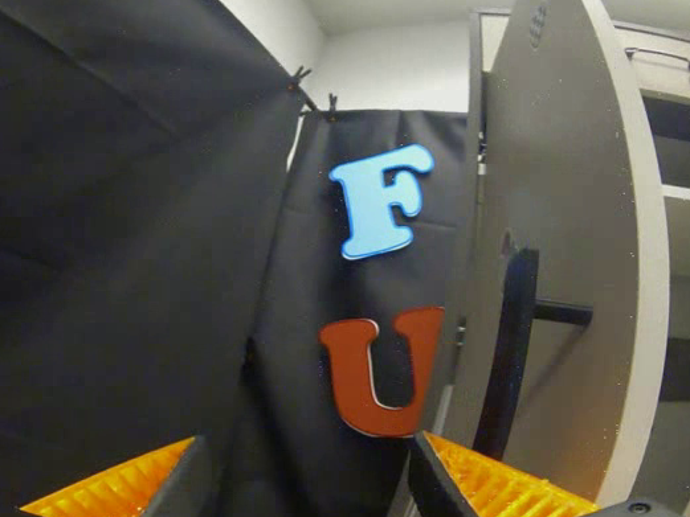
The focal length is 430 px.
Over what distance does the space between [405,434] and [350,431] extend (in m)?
0.131

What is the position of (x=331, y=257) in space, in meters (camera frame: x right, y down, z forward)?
(-0.034, -0.004, 1.088)

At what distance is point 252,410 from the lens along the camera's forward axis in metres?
0.985

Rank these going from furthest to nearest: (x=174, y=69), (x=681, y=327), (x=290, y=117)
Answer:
(x=290, y=117)
(x=174, y=69)
(x=681, y=327)

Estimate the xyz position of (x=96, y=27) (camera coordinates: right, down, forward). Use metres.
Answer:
(-0.416, -0.448, 0.531)

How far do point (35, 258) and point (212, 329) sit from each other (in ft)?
1.544

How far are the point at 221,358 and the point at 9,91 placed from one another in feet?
2.586

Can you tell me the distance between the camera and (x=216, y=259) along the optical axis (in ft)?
3.144

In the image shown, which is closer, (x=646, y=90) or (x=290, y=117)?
(x=646, y=90)

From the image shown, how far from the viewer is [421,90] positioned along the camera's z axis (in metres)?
1.904

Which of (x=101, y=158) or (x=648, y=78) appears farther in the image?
(x=101, y=158)

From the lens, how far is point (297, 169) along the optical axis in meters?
1.235

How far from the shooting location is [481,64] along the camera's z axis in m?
0.451

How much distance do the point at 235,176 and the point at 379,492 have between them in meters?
0.934

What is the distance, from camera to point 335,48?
7.124 feet

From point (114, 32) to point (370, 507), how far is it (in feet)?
4.101

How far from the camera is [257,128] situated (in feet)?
3.540

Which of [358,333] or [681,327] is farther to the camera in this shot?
[358,333]

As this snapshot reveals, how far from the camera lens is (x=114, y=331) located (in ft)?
2.258

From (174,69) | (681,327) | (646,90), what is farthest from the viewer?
(174,69)

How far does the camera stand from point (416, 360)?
914 mm

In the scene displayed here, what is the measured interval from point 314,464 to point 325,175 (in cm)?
87.9

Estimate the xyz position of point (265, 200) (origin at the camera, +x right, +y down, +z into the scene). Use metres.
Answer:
(-0.217, -0.181, 1.152)
